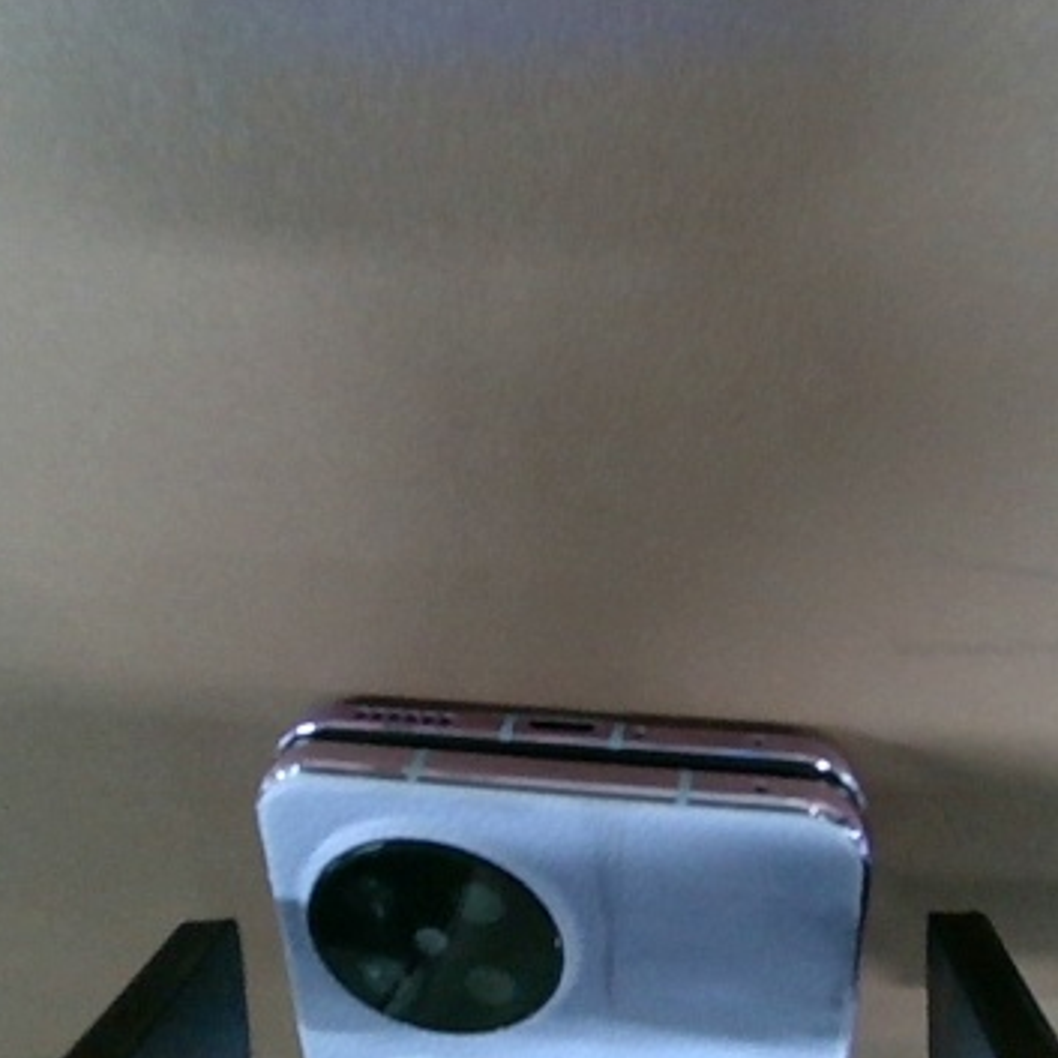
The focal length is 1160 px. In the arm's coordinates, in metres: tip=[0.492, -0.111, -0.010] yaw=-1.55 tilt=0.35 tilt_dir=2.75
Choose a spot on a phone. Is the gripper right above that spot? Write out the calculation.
Phone: at (561, 993)
Going straight down, the gripper lands at: (587, 936)
Gap right in the picture ≈ -0.001 m
Gap up in the picture ≈ 0.004 m
Picture right, in the arm's axes = (cos(yaw), sin(yaw)) = (cos(-1.55), sin(-1.55)) = (0.021, -1.000)
Picture up, in the arm's axes = (-sin(yaw), cos(yaw)) = (1.000, 0.021)
Move = gap right × picture right + gap up × picture up = -0.001 × (0.021, -1.000) + 0.004 × (1.000, 0.021) = (0.004, 0.001) m
Goal = tip + move = (0.492, -0.111) + (0.004, 0.001) = (0.496, -0.110) m
Distance to move = √(0.004² + 0.001²) = 0.004 m
Lined up (within 0.02 m)? 0.004 < 0.02, so yes
